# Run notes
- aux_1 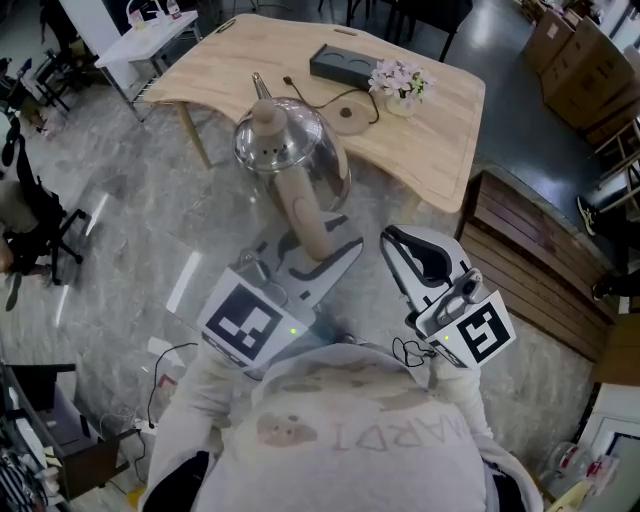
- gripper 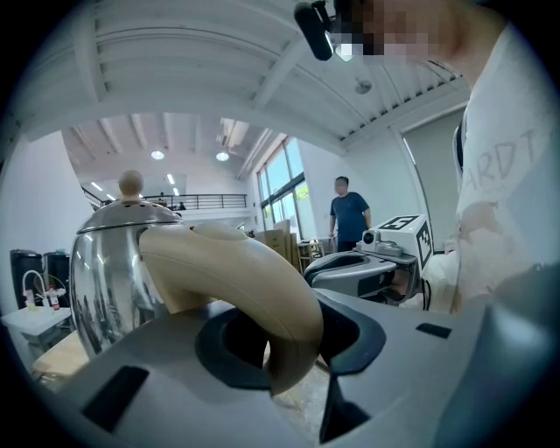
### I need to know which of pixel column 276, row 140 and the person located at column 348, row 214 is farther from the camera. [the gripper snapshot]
Pixel column 276, row 140.

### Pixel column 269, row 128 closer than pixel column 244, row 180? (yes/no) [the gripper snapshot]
Yes.

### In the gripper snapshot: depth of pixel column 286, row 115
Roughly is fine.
About 5 ft.

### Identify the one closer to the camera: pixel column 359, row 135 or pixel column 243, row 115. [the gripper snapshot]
Pixel column 243, row 115.

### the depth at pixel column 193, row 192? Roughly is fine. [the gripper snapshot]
About 19 ft.

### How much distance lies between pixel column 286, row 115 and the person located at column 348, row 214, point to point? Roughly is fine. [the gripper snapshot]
About 6 ft.

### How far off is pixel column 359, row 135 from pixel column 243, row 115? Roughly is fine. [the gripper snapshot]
About 7 ft.

